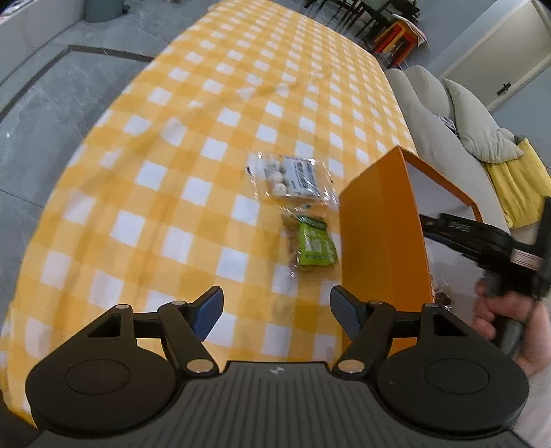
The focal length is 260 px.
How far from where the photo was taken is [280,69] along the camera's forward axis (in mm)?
413

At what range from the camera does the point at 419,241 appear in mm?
194

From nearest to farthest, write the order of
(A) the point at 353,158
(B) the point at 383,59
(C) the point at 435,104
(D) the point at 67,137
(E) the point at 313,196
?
(E) the point at 313,196
(A) the point at 353,158
(D) the point at 67,137
(C) the point at 435,104
(B) the point at 383,59

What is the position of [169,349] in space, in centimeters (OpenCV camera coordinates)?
(-3.3, 3.7, 6.9)

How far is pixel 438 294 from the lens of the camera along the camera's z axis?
31.3cm

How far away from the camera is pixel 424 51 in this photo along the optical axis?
6.009 ft

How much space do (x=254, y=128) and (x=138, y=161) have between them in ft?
0.51

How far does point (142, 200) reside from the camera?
217 mm

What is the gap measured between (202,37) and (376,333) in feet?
1.70

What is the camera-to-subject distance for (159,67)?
0.957 ft

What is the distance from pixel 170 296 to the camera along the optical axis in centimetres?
19.8

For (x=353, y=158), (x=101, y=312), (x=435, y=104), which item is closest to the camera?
(x=101, y=312)

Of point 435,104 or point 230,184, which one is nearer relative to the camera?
point 230,184

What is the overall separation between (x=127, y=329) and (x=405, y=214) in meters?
0.23

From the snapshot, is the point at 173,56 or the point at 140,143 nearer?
the point at 140,143

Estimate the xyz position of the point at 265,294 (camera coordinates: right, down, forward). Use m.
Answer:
(-0.011, 0.060, 0.236)

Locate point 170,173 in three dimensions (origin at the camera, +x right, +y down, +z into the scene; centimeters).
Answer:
(-10.8, -5.7, 24.1)

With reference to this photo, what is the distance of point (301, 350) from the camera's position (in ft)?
0.75

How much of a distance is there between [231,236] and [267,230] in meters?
0.04

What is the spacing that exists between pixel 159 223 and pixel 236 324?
0.374 feet

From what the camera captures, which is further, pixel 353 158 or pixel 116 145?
pixel 353 158

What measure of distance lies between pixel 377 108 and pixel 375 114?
1.73 inches

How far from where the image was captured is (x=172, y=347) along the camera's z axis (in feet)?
0.22
